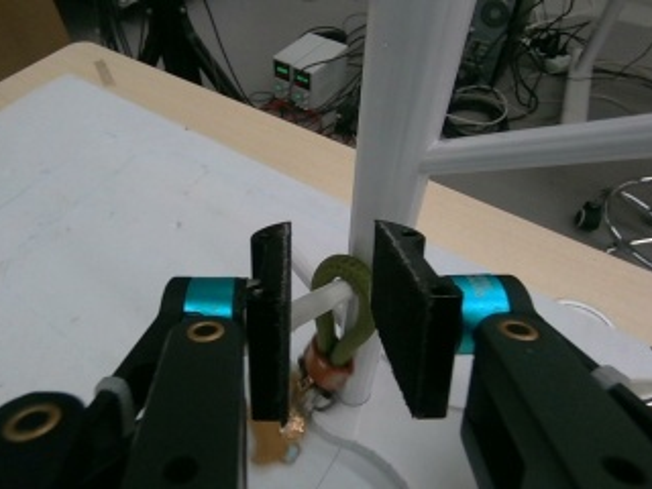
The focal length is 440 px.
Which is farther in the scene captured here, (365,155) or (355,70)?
(355,70)

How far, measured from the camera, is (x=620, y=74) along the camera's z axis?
1596 millimetres

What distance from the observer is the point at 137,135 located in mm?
408

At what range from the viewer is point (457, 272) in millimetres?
317

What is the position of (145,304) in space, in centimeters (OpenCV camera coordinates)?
(-12.4, 4.1, 29.5)

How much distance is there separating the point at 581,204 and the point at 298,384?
1248mm

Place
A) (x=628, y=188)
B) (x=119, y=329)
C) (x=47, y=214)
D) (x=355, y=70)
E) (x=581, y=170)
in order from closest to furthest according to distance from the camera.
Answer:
(x=119, y=329)
(x=47, y=214)
(x=628, y=188)
(x=581, y=170)
(x=355, y=70)

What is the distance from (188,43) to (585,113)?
117.3 centimetres

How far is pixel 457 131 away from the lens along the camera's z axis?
1.400 metres

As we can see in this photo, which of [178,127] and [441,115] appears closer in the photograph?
[441,115]

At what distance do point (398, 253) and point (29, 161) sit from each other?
420 millimetres

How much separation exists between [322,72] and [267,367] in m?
1.414

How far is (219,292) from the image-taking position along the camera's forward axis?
80 mm

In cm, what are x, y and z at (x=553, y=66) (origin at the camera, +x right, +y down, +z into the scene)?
(76.8, -60.8, 157.2)

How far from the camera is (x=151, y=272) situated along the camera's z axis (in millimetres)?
312

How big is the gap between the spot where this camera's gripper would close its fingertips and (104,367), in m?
0.218

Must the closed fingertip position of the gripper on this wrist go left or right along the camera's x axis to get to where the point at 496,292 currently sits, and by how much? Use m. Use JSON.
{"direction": "right", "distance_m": 0.031}

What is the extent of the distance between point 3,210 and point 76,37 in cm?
180.8

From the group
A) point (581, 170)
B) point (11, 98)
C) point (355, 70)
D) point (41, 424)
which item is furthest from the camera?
point (355, 70)

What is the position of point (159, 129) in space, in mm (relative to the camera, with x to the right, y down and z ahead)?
(-160, -111, 414)

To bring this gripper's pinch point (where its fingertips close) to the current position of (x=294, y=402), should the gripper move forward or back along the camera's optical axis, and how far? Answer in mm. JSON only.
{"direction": "forward", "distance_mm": 125}

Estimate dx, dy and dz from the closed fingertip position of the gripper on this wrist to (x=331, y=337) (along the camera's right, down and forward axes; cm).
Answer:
(0.3, 3.0, 6.4)

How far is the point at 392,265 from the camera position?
9.2 centimetres

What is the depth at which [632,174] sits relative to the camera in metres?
1.321

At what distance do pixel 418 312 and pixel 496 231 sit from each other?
0.297 metres

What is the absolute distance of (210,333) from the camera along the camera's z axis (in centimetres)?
6.7
